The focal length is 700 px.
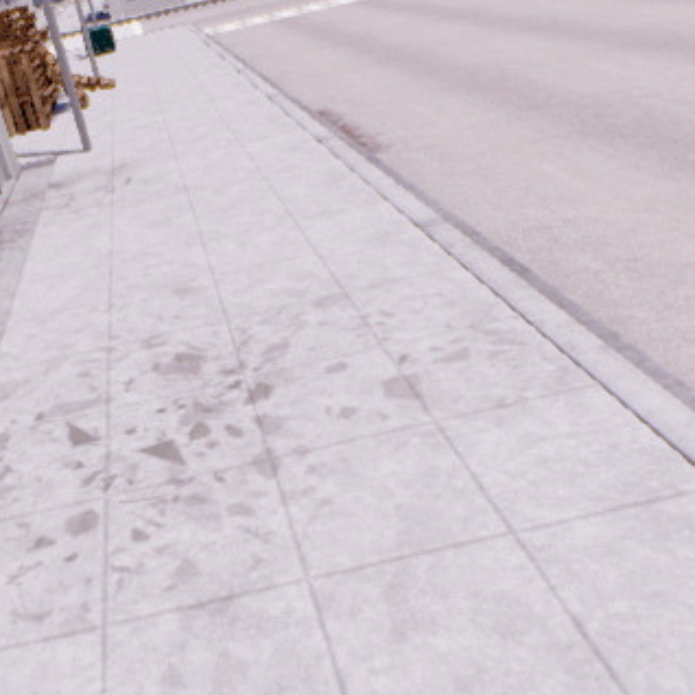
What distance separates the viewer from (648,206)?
929 centimetres

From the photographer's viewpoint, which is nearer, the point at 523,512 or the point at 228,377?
the point at 523,512

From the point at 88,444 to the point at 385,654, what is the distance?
3.13 m

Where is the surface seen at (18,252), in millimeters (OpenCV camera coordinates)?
(-5152, -1475, 10493)

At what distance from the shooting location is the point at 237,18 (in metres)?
39.5

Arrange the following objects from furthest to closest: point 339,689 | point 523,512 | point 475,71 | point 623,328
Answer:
point 475,71, point 623,328, point 523,512, point 339,689

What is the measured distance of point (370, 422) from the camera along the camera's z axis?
541 cm

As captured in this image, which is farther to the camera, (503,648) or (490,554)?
(490,554)

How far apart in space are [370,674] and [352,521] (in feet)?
3.79

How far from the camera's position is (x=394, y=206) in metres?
9.60

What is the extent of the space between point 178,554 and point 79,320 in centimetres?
424

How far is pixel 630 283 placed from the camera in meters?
7.61

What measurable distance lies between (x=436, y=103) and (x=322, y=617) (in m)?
13.4

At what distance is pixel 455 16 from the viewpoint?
25.9 meters

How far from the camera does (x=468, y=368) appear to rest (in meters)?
5.98

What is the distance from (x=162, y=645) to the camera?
3.64m

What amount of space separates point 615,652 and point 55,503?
12.2ft

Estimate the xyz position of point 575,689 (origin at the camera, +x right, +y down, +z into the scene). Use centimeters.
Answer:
(106, 164, 335)

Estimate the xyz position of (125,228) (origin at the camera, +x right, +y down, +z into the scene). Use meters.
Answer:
(-3.35, -1.74, 10.34)

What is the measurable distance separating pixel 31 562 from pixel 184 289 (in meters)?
4.33

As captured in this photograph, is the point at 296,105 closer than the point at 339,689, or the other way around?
the point at 339,689

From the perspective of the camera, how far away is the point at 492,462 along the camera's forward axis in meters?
4.90

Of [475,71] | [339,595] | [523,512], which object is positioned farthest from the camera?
[475,71]
